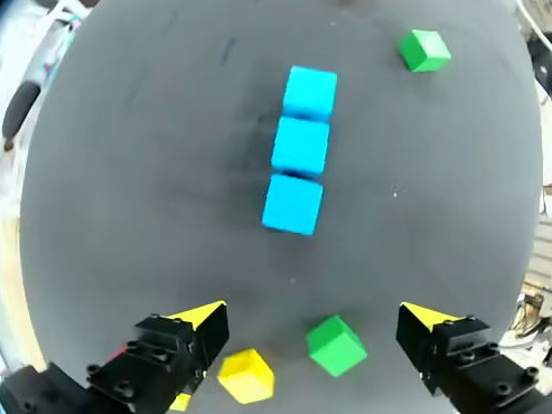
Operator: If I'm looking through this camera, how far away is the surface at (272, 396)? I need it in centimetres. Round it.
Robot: approx. 17 cm
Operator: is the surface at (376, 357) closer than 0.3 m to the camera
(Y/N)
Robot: Y
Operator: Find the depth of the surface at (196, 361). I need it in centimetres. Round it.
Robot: approx. 7 cm
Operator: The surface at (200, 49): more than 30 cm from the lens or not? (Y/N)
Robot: N
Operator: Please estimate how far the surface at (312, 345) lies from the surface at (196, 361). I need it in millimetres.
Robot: approx. 101 mm
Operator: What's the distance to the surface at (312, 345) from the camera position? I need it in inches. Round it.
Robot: approx. 6 in
